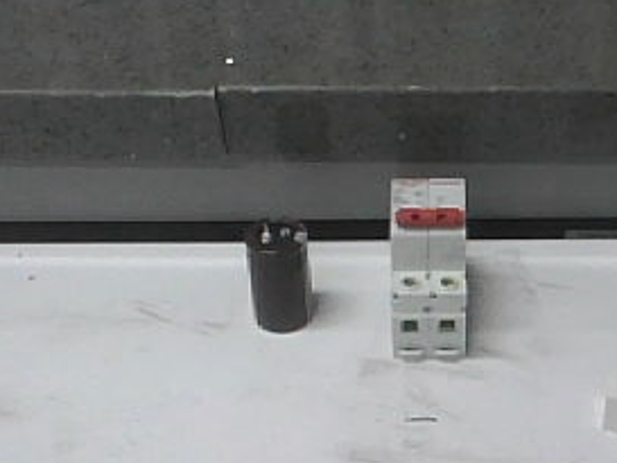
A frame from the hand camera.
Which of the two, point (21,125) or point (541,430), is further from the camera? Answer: point (21,125)
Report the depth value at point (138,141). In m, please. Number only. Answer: 0.574
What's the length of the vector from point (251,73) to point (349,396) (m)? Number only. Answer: 0.170
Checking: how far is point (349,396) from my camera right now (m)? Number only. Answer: 0.514
